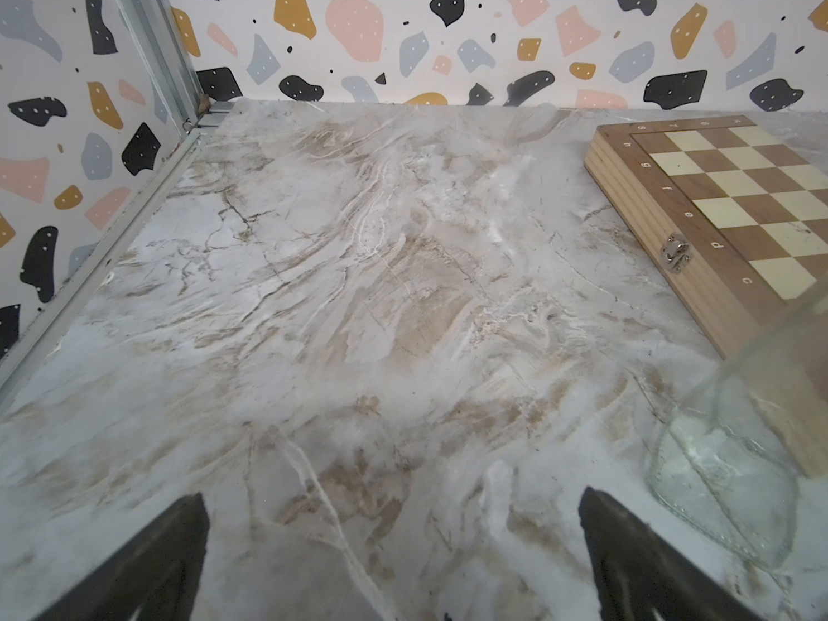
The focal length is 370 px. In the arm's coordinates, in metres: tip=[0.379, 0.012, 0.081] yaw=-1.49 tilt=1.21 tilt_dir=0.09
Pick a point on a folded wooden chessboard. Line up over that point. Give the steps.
Folded wooden chessboard: at (723, 195)
Where the gripper would land: (398, 567)
Offset right in the image: about 0.209 m
Offset up in the image: about 0.177 m
Image right, in the arm's axes = (cos(yaw), sin(yaw)) = (cos(-1.49), sin(-1.49)) = (0.081, -0.997)
Image up, in the arm's axes = (-sin(yaw), cos(yaw)) = (0.997, 0.081)
Move = offset right * image right + offset up * image up = 0.209 * (0.081, -0.997) + 0.177 * (0.997, 0.081) = (0.193, -0.194) m
New position = tip + move = (0.379, 0.012) + (0.193, -0.194) = (0.572, -0.182) m
Distance to move = sqrt(0.193^2 + (-0.194)^2) = 0.274 m
Lined up to begin with (within 0.02 m)? 0.274 >= 0.02, so no
